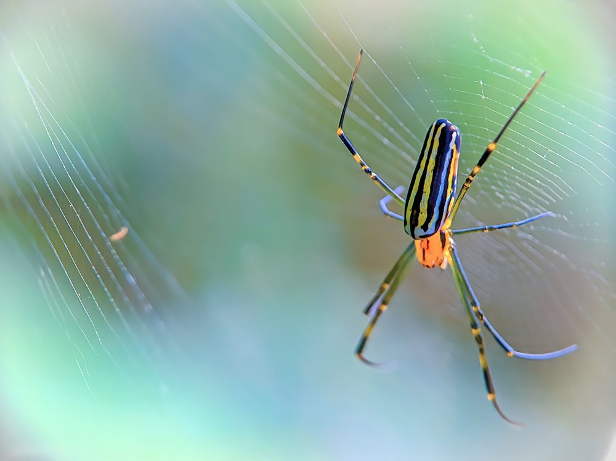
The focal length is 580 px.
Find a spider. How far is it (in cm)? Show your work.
Position in the image: (438, 231)
Opposite edges: (361, 52), (506, 419)
Apparent span = √((506 - 361)² + (419 - 52)²) = 395 px
Physical span ≈ 9.0 cm
Distance = focal length · physical span / apparent span = 580 · 9.0 / 395 = 13.2 cm
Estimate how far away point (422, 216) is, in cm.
12.9
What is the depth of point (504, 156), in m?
0.20
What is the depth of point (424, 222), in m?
0.13
